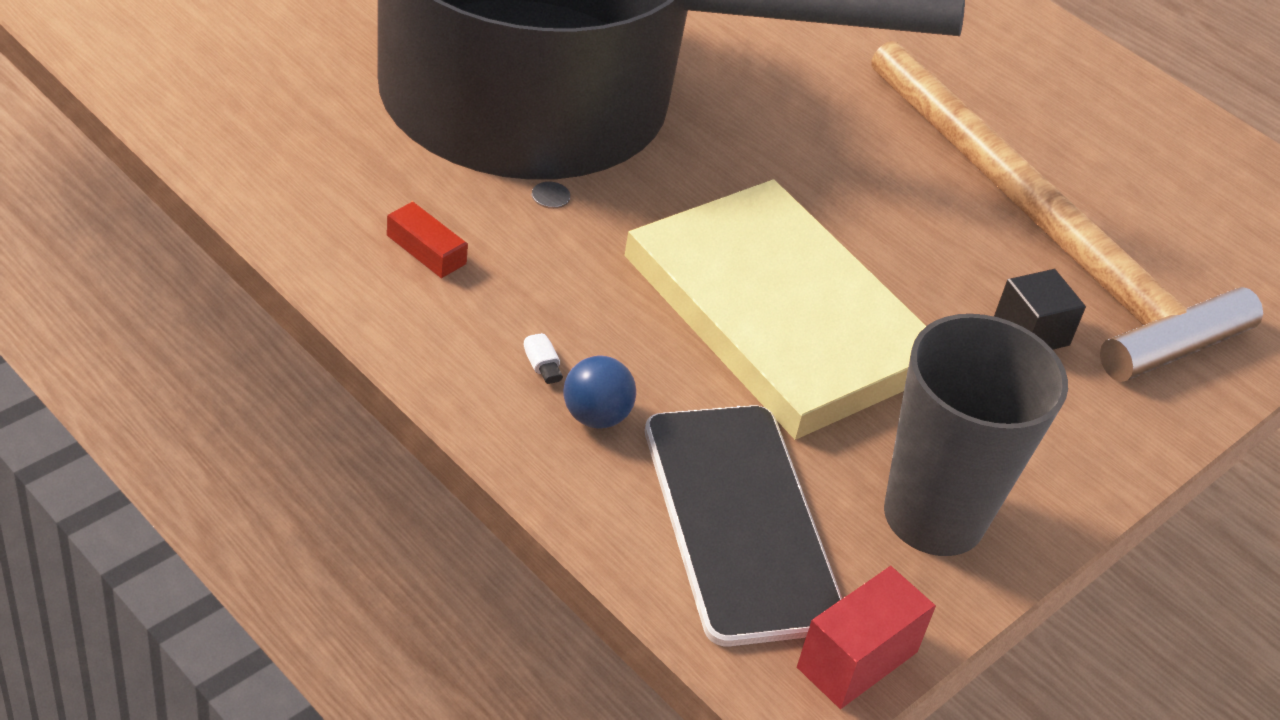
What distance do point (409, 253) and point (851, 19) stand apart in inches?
11.87

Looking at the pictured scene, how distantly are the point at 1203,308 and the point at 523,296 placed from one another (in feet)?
1.34

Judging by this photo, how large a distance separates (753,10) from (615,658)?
1.00 m

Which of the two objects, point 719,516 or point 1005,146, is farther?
point 1005,146

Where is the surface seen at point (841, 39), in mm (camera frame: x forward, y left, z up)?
(1287, -144, 229)

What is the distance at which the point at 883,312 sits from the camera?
1.06m

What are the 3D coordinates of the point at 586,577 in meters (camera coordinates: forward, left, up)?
(0.917, 0.027, -0.111)

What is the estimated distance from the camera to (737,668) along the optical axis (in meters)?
0.89

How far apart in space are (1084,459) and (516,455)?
0.32m

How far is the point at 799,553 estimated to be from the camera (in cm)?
93.5

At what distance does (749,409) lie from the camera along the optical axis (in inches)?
39.53

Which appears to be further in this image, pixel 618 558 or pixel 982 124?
pixel 982 124

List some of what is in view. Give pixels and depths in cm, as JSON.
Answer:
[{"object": "plug", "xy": [543, 357], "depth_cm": 100.8}, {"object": "hammer", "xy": [1075, 234], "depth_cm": 112.9}]

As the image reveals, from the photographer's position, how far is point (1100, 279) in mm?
1118

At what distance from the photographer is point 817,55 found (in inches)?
49.95

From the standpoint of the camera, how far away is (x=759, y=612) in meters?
0.91

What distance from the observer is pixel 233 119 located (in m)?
1.14

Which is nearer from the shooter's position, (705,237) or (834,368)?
(834,368)
